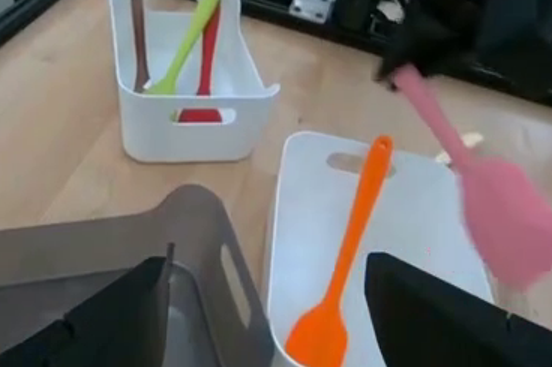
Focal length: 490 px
Suppose the picture is reflected across a vertical line. Would the orange spatula at pixel column 342, row 264 then sit to the left or right of the pink spatula at pixel column 485, row 180?
A: right
B: left
Answer: A
If sunlight bounced off a mirror at the pink spatula at pixel column 485, row 180 and landed on the orange spatula at pixel column 342, row 264, which way in the frame would the reflected light travel, right or left?
A: left
B: right
Answer: A
Which of the orange spatula at pixel column 342, row 264 or the pink spatula at pixel column 485, row 180 would a ball rolled straight from the camera at constant speed take longer to hit, if aimed at each in turn?
A: the orange spatula
B: the pink spatula
Answer: A
